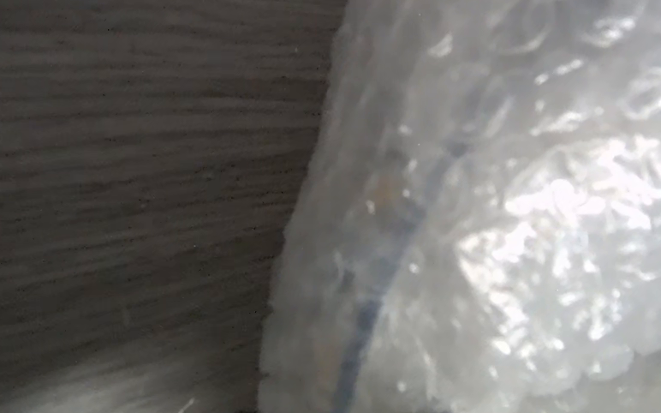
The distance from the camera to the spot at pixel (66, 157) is 97 mm.
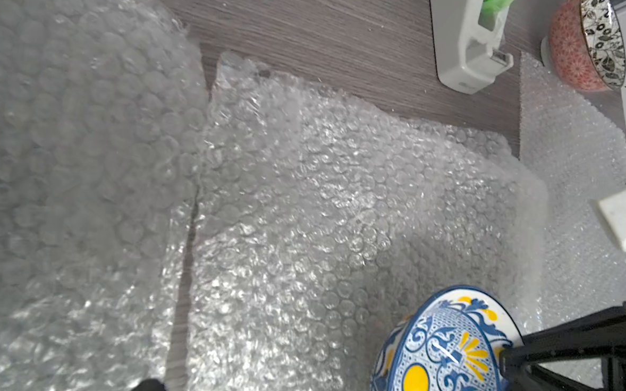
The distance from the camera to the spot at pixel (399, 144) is 266 mm.
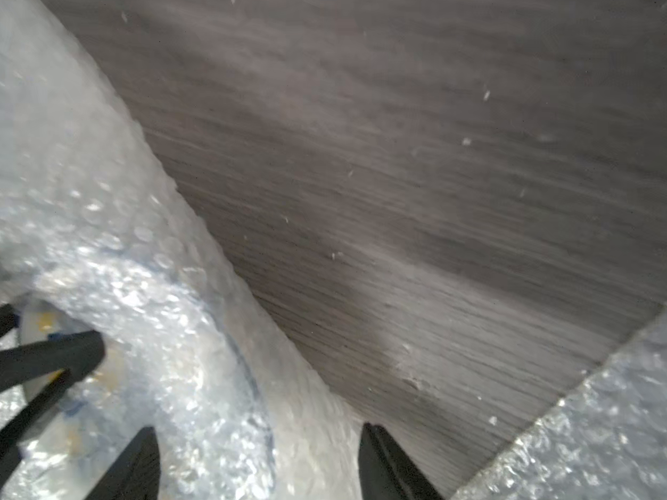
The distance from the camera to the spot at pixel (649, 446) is 137 mm.
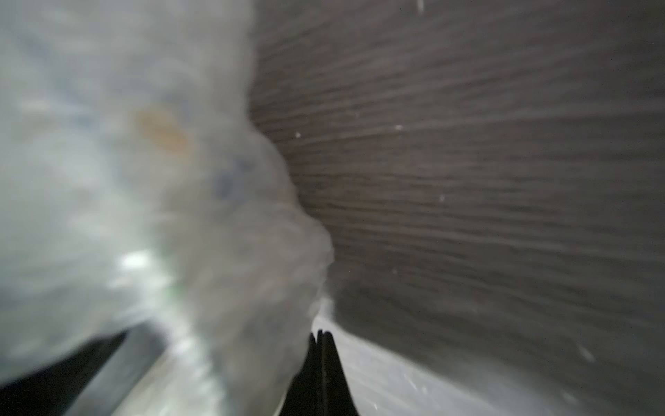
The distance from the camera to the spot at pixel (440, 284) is 68 mm.
